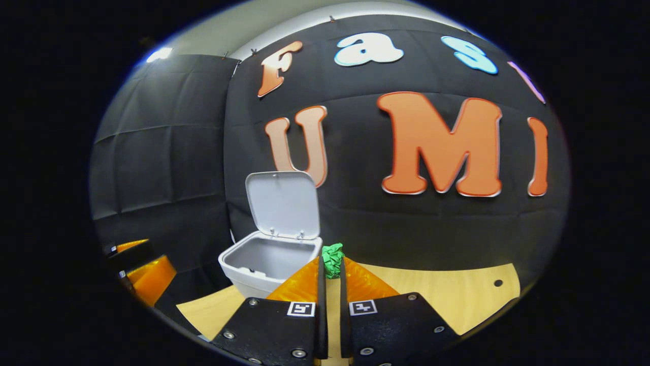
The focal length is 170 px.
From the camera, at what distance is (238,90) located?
0.587m

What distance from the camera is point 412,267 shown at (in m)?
0.504

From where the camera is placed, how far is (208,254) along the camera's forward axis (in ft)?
2.120

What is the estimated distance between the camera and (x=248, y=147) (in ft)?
2.182

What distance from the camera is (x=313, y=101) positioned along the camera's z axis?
49.1 centimetres

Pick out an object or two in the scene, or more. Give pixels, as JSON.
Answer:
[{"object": "desktop", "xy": [457, 300]}, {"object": "crumpled paper", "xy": [333, 259]}]

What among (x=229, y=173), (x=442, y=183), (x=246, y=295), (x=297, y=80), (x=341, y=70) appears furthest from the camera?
(x=229, y=173)

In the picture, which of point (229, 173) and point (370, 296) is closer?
point (370, 296)

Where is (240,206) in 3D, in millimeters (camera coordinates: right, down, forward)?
(-402, 97, 708)

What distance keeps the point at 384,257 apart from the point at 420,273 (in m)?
0.194

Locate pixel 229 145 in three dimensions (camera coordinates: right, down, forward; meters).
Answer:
(-0.483, -0.249, 0.705)

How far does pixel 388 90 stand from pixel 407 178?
0.970 ft

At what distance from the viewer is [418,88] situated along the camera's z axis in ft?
1.046

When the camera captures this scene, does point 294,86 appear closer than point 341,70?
No

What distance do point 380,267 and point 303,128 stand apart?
0.697 meters

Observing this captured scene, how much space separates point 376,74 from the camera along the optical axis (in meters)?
0.365

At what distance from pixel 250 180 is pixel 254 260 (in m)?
0.256

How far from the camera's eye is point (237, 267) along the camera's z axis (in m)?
0.319
